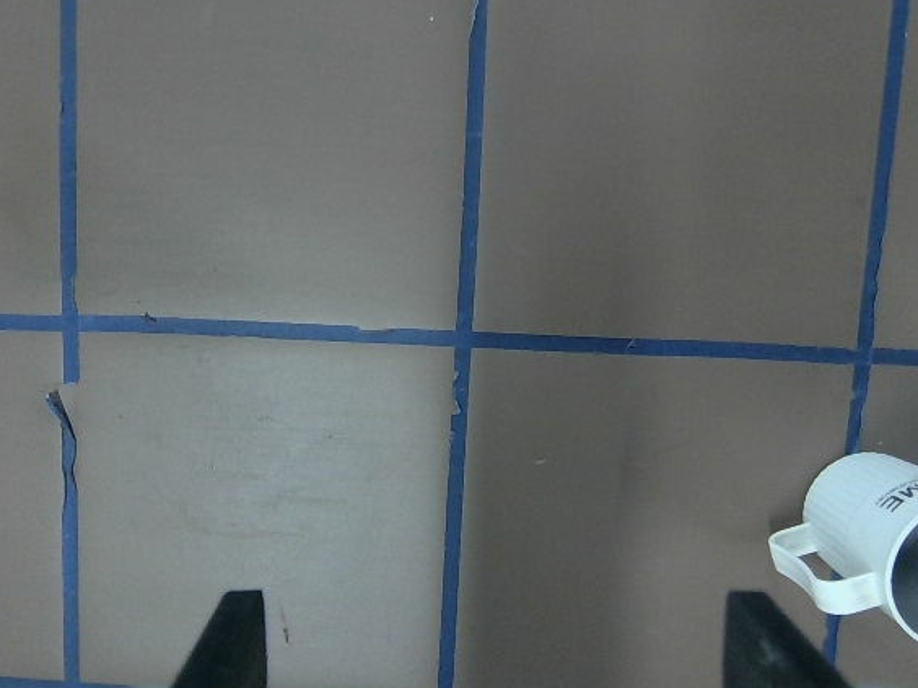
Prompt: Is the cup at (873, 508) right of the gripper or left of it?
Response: Right.

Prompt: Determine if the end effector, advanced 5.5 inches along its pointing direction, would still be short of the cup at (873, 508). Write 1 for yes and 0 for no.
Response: 1

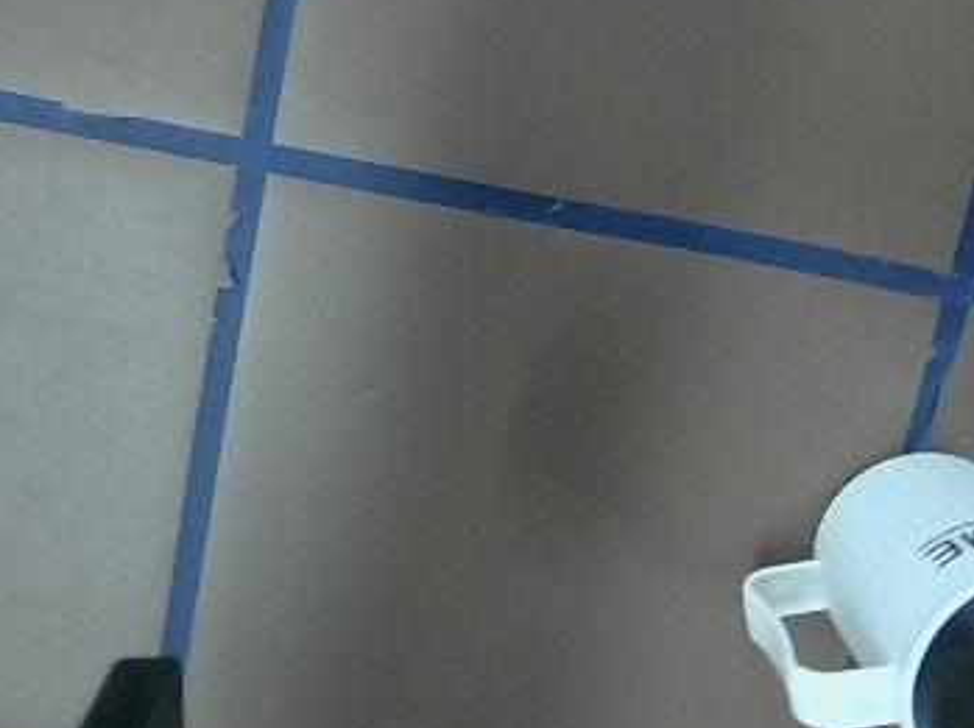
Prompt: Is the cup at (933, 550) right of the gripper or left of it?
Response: Right.

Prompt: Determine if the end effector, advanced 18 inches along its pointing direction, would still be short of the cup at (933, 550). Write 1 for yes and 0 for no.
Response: 0

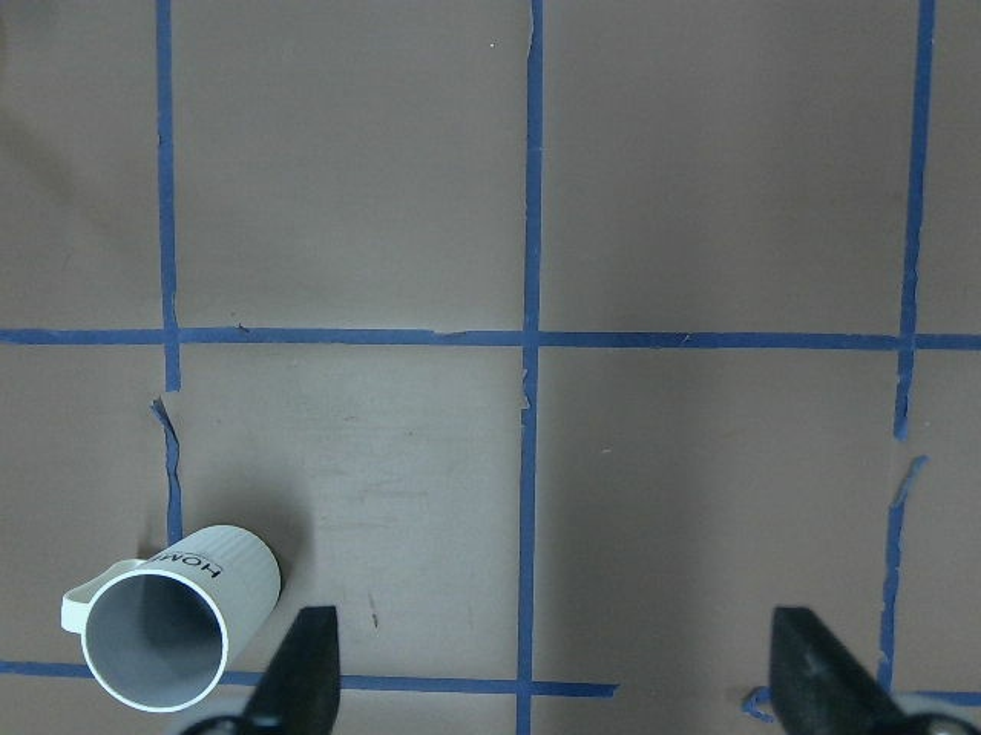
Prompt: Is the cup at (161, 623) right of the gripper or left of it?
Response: Left.

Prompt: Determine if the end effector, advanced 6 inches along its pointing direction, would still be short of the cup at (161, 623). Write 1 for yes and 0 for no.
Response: 1

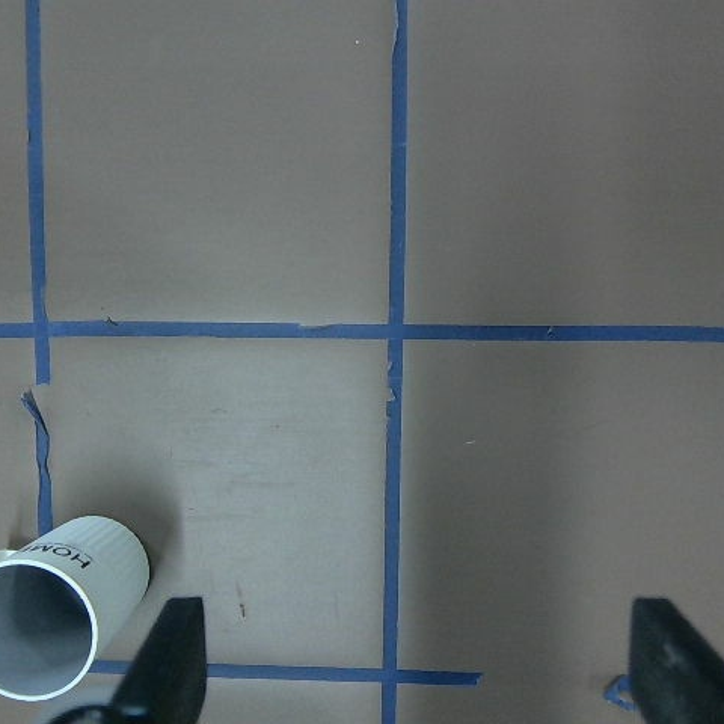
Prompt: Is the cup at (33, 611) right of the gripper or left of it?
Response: Left.

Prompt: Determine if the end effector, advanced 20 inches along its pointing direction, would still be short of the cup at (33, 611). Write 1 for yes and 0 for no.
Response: 0

